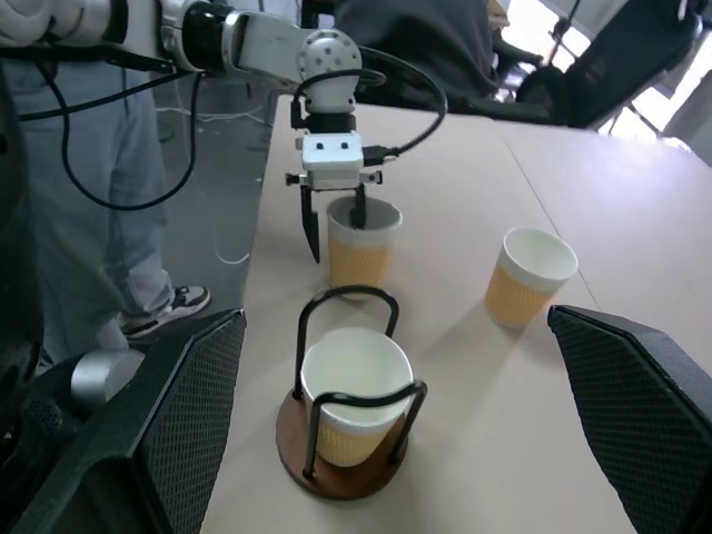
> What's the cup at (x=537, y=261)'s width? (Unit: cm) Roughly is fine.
about 6 cm
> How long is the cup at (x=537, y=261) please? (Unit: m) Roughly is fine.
about 0.10 m
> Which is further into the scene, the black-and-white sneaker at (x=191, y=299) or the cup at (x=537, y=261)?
the black-and-white sneaker
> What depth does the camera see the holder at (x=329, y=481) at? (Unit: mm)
about 318 mm
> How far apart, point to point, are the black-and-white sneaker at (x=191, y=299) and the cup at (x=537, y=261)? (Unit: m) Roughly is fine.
about 1.05 m
